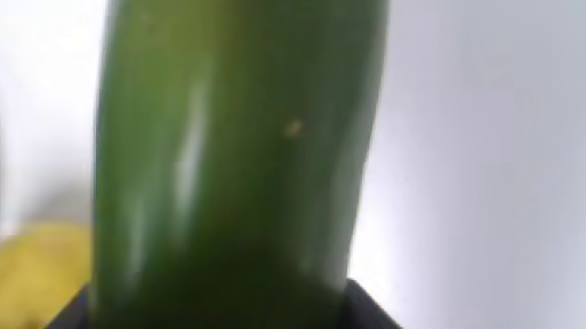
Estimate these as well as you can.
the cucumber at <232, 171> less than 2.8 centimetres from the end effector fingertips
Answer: nope
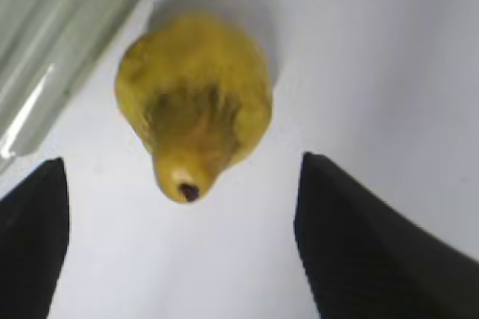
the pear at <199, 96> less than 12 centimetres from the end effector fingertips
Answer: yep
